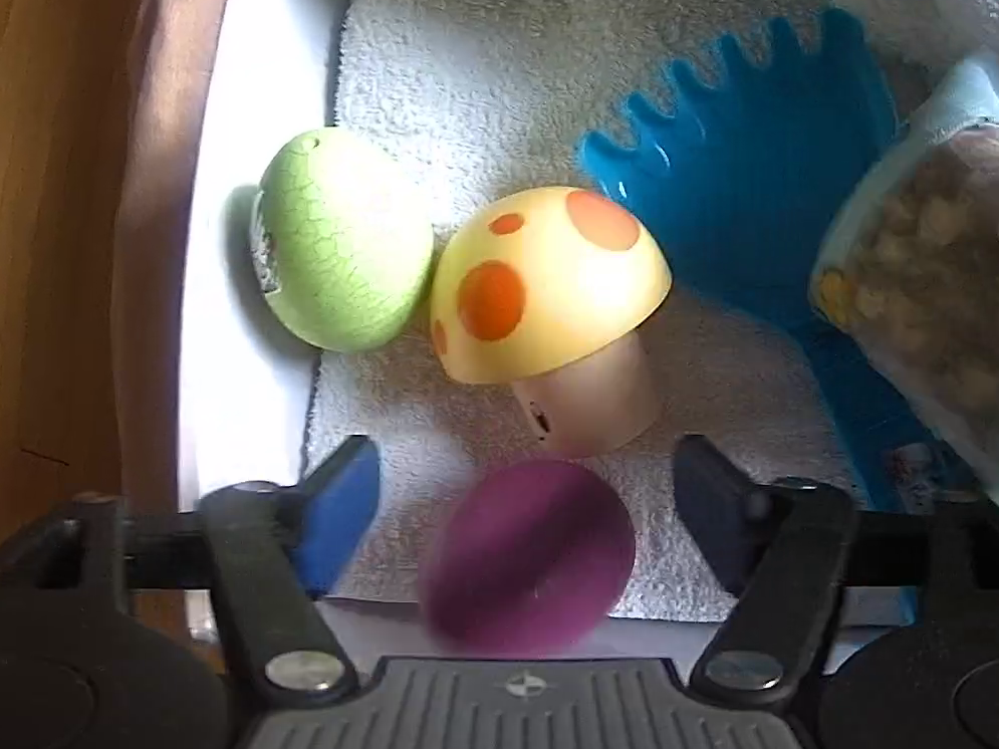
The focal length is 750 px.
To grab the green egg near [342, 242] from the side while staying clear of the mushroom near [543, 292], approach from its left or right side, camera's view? left
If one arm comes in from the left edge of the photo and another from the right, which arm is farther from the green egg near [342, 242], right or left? right
